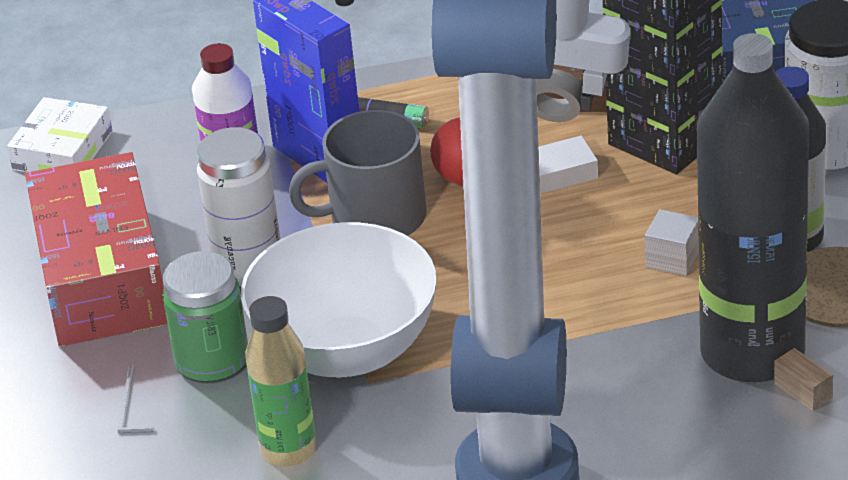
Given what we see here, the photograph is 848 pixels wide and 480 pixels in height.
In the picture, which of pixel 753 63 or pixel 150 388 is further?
pixel 150 388

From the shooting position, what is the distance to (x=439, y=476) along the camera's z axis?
2216 mm

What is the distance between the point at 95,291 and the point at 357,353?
251 millimetres

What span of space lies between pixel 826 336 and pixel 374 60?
1.690m

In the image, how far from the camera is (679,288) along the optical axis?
93.44 inches

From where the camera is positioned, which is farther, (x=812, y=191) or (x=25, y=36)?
(x=25, y=36)

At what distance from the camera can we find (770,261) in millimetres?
2194

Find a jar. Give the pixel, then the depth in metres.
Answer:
[237, 196], 2.348 metres

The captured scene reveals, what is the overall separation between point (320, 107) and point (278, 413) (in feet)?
1.212

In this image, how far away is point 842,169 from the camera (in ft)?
8.151

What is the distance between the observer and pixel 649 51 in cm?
243.0

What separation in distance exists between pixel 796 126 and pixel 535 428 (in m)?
0.310

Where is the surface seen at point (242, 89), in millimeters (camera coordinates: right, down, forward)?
(-165, -137, 2498)

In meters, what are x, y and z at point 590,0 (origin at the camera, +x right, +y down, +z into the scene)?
(0.242, -0.348, 3.992)

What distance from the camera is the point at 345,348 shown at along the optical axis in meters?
2.242

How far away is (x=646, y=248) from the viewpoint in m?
2.383

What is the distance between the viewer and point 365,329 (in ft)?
7.732

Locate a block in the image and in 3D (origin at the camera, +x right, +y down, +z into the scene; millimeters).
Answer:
[803, 379], at (309, 113, 2234)
